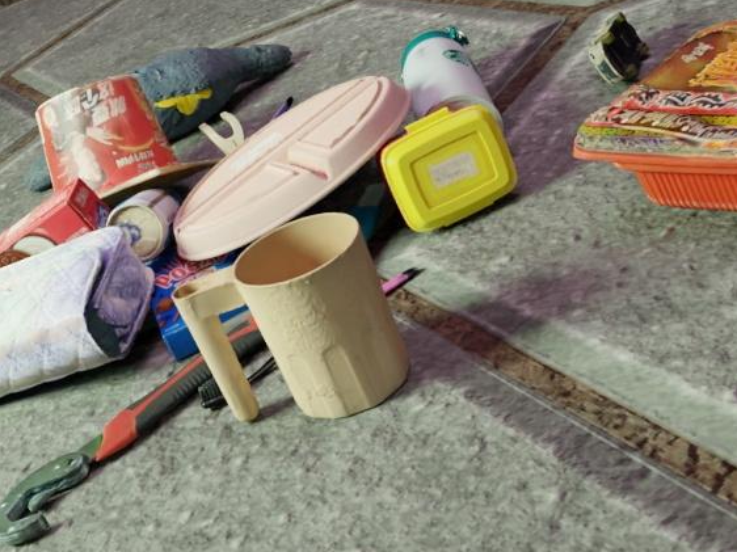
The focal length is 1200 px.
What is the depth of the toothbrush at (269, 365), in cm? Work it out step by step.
Opposite edges: (201, 407), (415, 267)
Real span across the line of sight ≈ 17.9 cm
Span in the image = √((415 − 201)² + (407 − 267)²) = 256 px
Distance from the camera = focal length × real span / span in the image = 1200 × 17.9 / 256 = 83.9 cm
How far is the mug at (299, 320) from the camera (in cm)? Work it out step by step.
Opposite edges: (274, 228), (354, 414)
Real span across the line of sight ≈ 12.8 cm
Span in the image = √((354 − 274)² + (414 − 228)²) = 202 px
Distance from the camera = focal length × real span / span in the image = 1200 × 12.8 / 202 = 76.0 cm
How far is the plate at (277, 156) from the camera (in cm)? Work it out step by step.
Opposite edges: (175, 244), (407, 91)
Real span across the line of sight ≈ 22.8 cm
Span in the image = √((407 − 175)² + (244 − 91)²) = 278 px
Distance from the camera = focal length × real span / span in the image = 1200 × 22.8 / 278 = 98.4 cm
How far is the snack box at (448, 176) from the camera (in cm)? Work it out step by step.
Opposite edges: (390, 191), (505, 140)
Real span across the line of sight ≈ 9.6 cm
Span in the image = √((505 − 390)² + (191 − 140)²) = 126 px
Distance from the camera = focal length × real span / span in the image = 1200 × 9.6 / 126 = 91.4 cm
